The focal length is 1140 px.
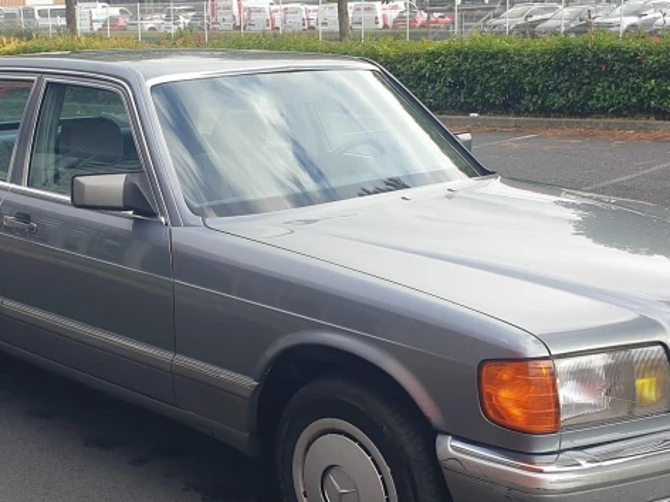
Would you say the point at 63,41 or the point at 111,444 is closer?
the point at 111,444

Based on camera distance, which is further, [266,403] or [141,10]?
[141,10]

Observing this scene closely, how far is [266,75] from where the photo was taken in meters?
4.88

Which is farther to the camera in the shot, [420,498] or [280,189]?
[280,189]

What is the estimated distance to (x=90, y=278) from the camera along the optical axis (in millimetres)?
4523

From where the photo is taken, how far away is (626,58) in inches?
637

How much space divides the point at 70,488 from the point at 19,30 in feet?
114

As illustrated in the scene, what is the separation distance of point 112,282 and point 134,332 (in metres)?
0.22

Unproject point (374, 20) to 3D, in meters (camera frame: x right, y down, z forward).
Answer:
(1.06, -6.29, 31.50)

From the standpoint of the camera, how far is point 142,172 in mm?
4372

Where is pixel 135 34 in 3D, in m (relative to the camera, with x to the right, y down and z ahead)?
(-6.51, -7.06, 37.54)

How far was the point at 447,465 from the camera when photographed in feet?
10.8

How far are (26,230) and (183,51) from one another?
3.77ft

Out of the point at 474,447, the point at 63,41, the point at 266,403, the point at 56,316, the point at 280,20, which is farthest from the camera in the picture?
the point at 280,20

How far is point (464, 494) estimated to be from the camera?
3.26 meters

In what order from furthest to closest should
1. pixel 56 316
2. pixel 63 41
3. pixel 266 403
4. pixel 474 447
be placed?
1. pixel 63 41
2. pixel 56 316
3. pixel 266 403
4. pixel 474 447

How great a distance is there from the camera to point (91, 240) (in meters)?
4.51

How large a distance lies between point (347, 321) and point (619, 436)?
2.91 feet

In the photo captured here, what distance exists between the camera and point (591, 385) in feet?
10.6

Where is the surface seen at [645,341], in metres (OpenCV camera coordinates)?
(0.89, 0.26, 3.29)

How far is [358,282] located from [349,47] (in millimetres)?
17616

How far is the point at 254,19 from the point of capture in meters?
35.9

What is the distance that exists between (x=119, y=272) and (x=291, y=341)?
3.21 feet
